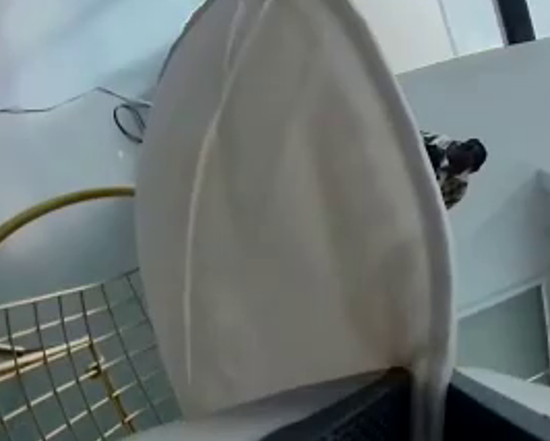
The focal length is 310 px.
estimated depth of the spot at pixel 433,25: 2.18 m
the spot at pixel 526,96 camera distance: 1.87 m
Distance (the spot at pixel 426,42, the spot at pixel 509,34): 0.79 m
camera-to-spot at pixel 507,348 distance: 2.64 m
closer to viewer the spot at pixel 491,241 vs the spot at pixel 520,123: the spot at pixel 520,123
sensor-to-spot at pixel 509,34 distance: 1.96 m
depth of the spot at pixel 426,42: 2.23 m
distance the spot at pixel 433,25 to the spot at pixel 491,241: 2.01 m
